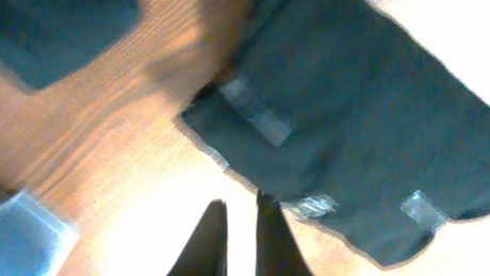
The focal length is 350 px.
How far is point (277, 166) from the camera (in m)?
0.199
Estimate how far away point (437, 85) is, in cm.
17.7
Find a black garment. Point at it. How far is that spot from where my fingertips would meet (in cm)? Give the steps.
Where the fingertips would meet: pixel (226, 218), depth ≈ 9.5 cm
Black garment: pixel (387, 131), depth ≈ 18.4 cm
Ahead = object depth − fingertip depth = 18.4 − 9.5 = 8.9 cm
Right of the fingertips ≈ 8.6 cm
Down from the fingertips ≈ -1.3 cm
Total distance = √(ahead² + right² + down²) = √(8.9² + 8.6² + (-1.3)²) = 12.4 cm
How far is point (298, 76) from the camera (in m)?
0.180
